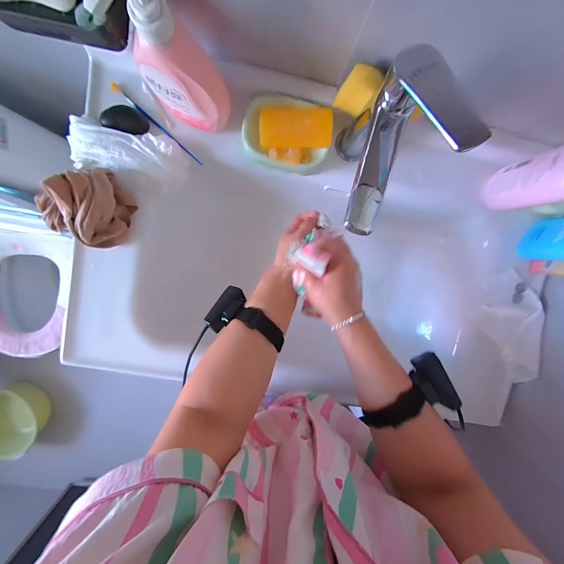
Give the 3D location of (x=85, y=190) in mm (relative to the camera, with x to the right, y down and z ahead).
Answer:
(-251, -117, 322)

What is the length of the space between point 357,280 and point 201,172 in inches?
12.34

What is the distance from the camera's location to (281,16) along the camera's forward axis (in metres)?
0.309

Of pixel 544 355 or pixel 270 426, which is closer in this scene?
pixel 270 426

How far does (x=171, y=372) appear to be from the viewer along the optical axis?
47.0 centimetres

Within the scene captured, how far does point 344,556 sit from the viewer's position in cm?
16.9

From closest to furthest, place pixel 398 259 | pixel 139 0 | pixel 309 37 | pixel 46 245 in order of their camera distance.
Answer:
pixel 139 0 < pixel 309 37 < pixel 398 259 < pixel 46 245

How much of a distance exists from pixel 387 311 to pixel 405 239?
166mm

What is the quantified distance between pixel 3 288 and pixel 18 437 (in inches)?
36.26

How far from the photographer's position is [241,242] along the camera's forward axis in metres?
0.531

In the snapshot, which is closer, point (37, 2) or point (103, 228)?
point (37, 2)

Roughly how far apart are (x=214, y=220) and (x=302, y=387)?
35.6 centimetres

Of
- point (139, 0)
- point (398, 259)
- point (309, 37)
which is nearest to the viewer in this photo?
point (139, 0)

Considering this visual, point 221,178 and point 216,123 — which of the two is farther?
point 221,178

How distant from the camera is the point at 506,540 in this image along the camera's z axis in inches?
9.56

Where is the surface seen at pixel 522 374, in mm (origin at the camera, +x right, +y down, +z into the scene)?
(452, 174, 474)

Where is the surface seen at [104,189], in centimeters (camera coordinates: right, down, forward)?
(-24.3, -12.6, 34.5)

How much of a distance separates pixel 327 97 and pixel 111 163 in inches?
12.98

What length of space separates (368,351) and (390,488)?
186 mm

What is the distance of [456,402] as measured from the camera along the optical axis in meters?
0.320

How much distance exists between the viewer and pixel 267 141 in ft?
1.213

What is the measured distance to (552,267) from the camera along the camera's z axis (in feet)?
1.430

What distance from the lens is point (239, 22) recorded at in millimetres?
316
